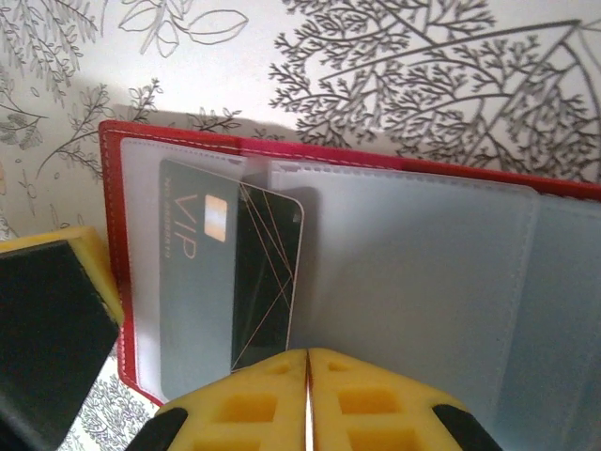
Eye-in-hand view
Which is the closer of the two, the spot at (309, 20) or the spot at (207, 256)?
spot at (309, 20)

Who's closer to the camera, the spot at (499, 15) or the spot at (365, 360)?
spot at (499, 15)

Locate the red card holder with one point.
(113, 235)

